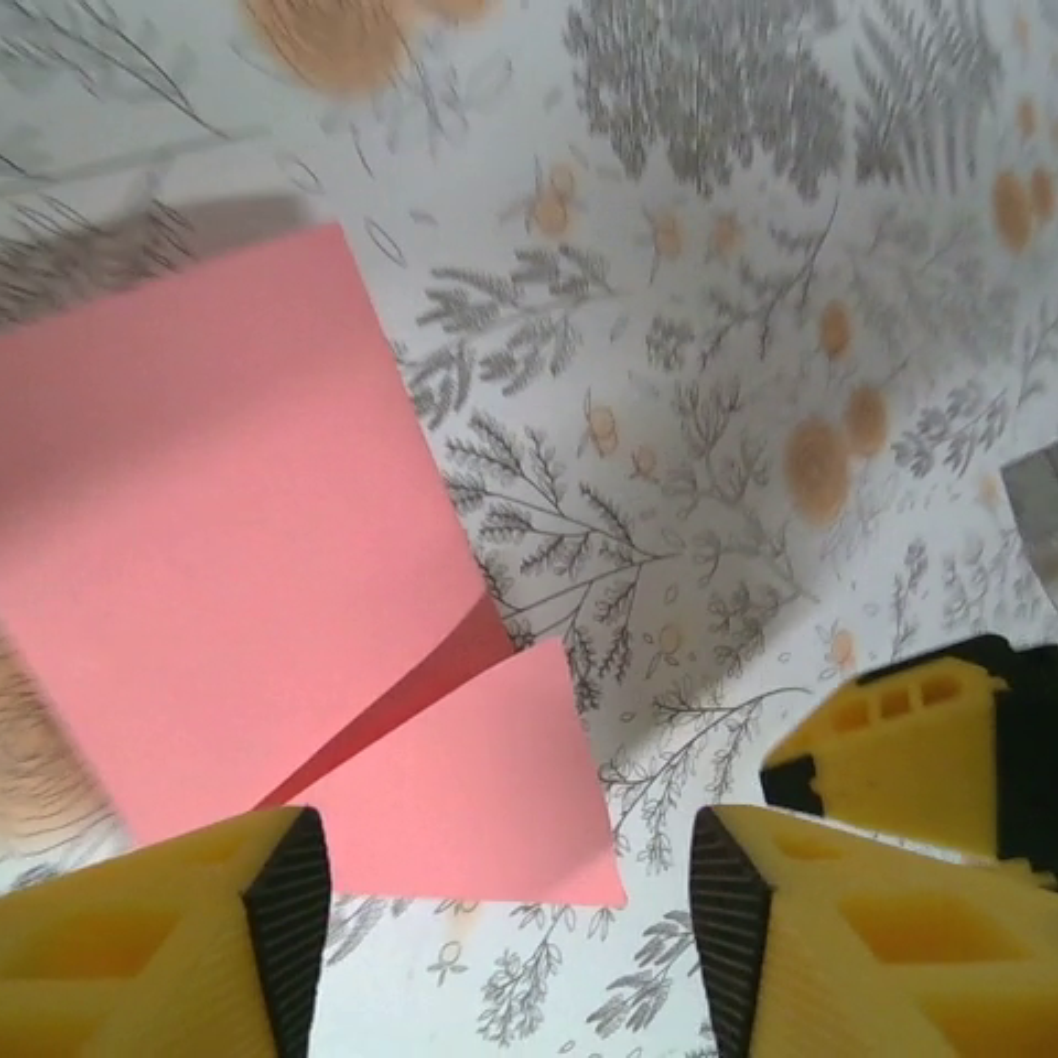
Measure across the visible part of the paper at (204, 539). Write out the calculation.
Physical size ≈ 9.8 cm
Opposite edges: (0, 622), (429, 449)
Size in the image = √((429 - 0)² + (622 - 449)²) = 463 px
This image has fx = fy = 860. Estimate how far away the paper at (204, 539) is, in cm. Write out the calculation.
Depth = focal length · physical size / size in the image = 860 · 9.8 / 463 = 18.2 cm
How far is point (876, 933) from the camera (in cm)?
7.0
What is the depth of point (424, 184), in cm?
21.5
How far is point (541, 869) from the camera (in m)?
0.222
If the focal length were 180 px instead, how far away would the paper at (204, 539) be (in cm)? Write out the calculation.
Depth = focal length · physical size / size in the image = 180 · 9.8 / 463 = 3.8 cm
